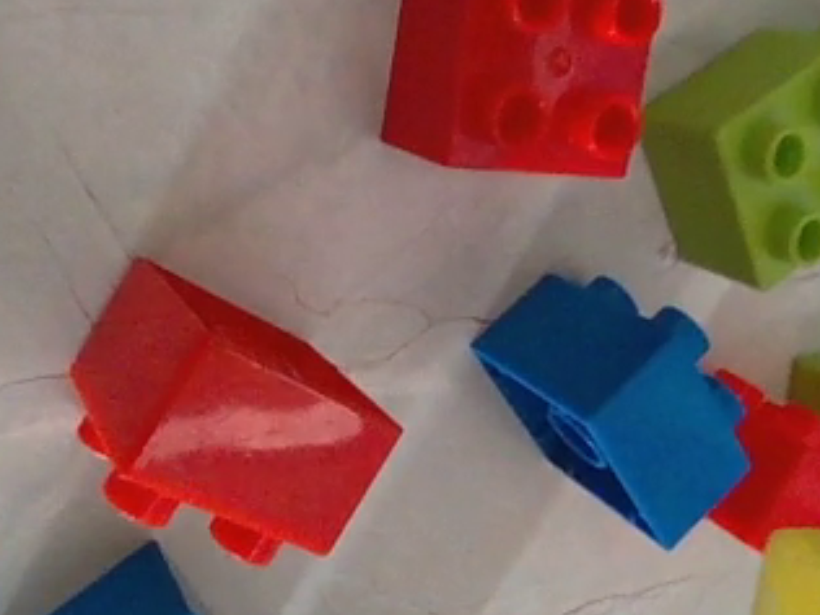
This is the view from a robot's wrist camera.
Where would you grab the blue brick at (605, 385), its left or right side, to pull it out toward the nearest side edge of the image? right
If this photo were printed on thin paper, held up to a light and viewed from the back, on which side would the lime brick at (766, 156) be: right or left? left
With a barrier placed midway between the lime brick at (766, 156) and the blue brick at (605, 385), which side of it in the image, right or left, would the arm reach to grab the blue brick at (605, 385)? left
